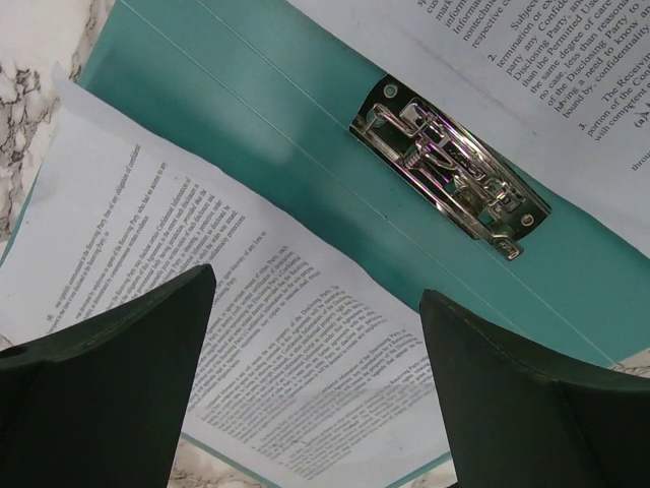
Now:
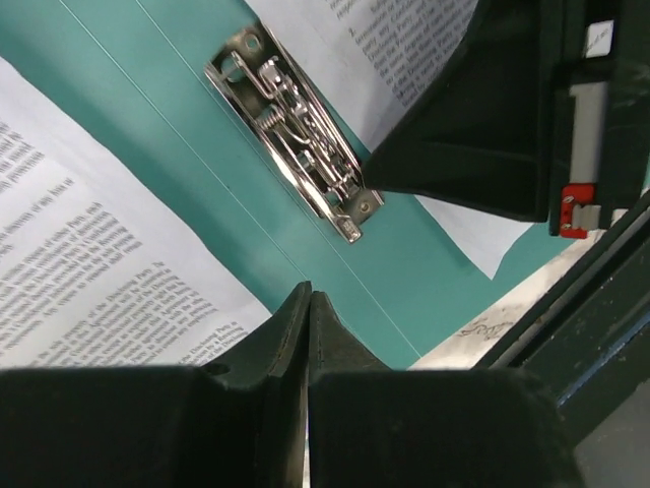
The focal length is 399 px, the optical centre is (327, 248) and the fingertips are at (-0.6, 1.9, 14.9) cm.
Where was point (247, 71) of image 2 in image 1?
[389, 116]
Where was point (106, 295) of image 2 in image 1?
[300, 310]
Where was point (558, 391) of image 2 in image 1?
out of view
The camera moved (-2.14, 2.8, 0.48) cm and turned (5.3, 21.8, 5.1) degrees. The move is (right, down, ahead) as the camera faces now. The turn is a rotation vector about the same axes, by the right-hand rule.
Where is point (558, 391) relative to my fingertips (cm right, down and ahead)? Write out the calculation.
Match in image 1: out of view, so can't triangulate
Depth ≈ 30.8 cm
Right of the camera ≈ 18.0 cm
Down from the camera ≈ 11.2 cm
From the fingertips = (right, down, depth) - fingertips = (18.0, 11.2, 30.8) - (-0.6, 1.9, 14.9) = (18.6, 9.3, 15.9) cm
Between the fingers? no
